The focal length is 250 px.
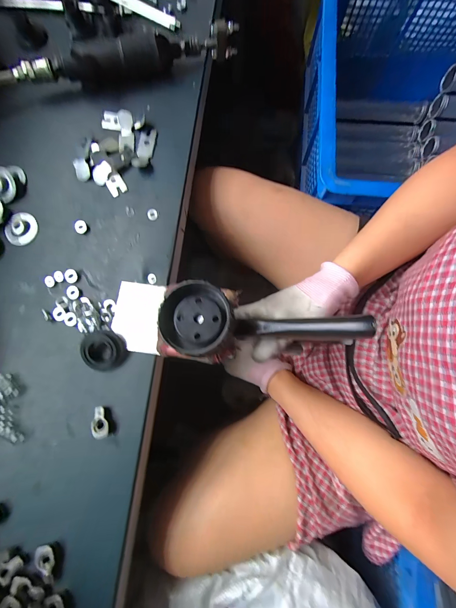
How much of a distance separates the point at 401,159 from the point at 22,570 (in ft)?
3.782

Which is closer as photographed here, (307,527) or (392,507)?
(392,507)

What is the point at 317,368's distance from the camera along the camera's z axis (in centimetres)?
36.5

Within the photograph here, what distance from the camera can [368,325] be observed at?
0.643 feet

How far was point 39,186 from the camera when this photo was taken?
0.329m

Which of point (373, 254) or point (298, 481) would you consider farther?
point (298, 481)

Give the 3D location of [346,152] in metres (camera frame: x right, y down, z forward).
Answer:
(0.373, -0.478, 0.799)

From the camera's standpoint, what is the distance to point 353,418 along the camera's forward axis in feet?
1.064

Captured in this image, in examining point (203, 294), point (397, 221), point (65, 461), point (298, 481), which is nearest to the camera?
point (203, 294)

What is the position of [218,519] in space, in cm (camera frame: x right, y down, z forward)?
(-1.1, 25.4, 29.8)

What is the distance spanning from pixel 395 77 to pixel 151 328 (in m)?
0.963

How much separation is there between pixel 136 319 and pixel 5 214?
0.218 meters

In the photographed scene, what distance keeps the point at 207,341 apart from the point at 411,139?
39.14 inches

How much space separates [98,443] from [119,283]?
0.171 meters

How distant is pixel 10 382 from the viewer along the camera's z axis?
27.2cm

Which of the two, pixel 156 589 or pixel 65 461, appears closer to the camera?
pixel 65 461

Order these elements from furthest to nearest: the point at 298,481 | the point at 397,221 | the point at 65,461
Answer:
the point at 298,481 > the point at 397,221 > the point at 65,461

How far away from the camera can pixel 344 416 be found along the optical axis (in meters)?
0.326

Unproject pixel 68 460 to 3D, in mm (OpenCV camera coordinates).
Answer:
(-163, 160, 260)

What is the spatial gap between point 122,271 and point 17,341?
0.142m

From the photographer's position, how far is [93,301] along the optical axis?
29.2 cm

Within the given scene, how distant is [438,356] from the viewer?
0.194 m

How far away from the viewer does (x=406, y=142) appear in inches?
31.44
